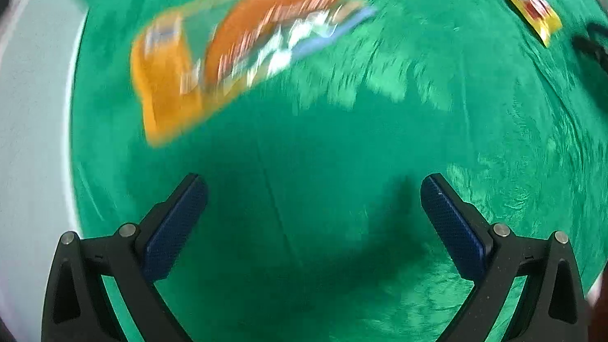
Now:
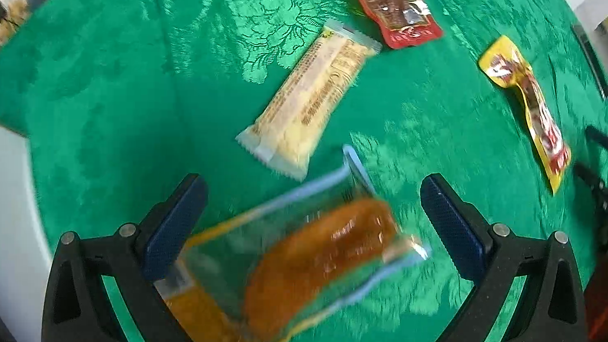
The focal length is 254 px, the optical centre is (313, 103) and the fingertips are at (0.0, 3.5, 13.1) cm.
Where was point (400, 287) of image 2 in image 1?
[353, 55]
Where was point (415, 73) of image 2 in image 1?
out of view
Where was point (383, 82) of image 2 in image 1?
out of view
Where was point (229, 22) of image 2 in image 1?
out of view
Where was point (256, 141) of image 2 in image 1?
out of view
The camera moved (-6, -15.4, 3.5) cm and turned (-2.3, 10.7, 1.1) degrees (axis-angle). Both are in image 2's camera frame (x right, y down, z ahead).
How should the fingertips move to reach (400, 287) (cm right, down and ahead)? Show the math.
Same point in image 1: (353, 55)
Lens distortion: too large to triangulate
Estimated depth ≈ 12.3 cm
Right of the camera ≈ 5.5 cm
Down from the camera ≈ 11.7 cm
Offset = (right, down, depth) - fingertips = (5.5, 11.7, 12.3) - (0.0, 3.5, 13.1) = (5.5, 8.2, -0.8) cm
Would the fingertips close on that exact spot? no
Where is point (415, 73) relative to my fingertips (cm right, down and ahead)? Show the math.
Same point in image 1: out of view, so can't triangulate
Estimated depth ≈ 17.9 cm
Right of the camera ≈ 7.7 cm
Down from the camera ≈ -2.3 cm
Offset = (right, down, depth) - fingertips = (7.7, -2.3, 17.9) - (0.0, 3.5, 13.1) = (7.7, -5.8, 4.8) cm
Would the fingertips close on that exact spot? no
